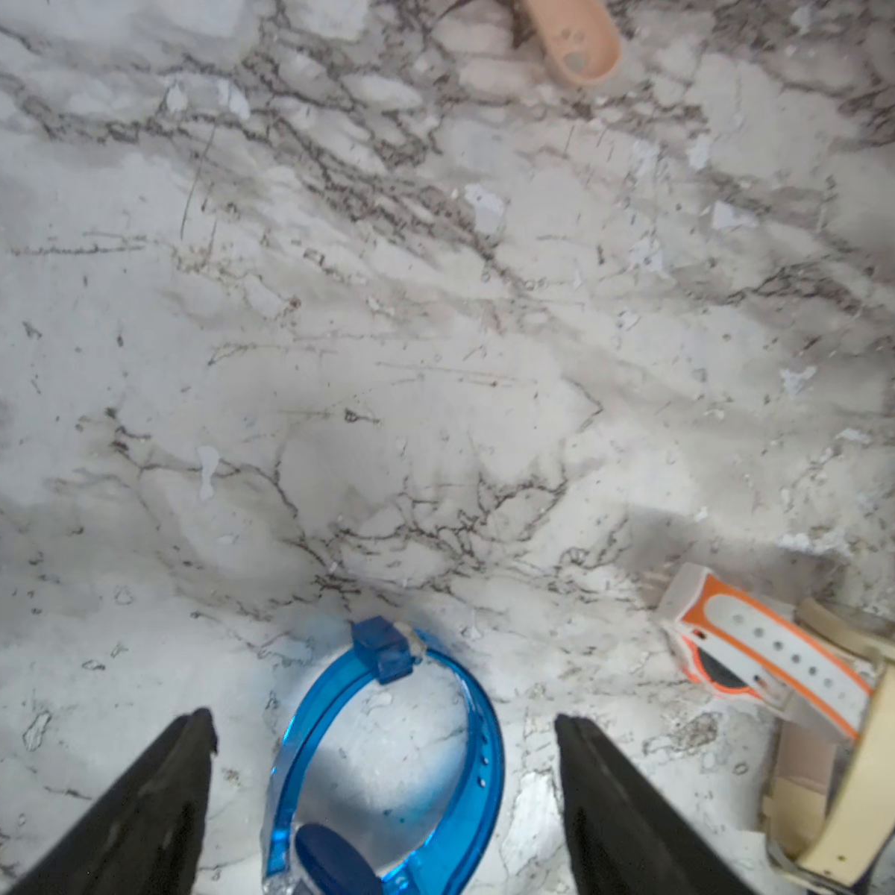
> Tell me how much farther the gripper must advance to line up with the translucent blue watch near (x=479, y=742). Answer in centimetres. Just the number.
3.8
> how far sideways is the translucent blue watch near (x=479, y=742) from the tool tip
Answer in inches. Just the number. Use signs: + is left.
-1.2
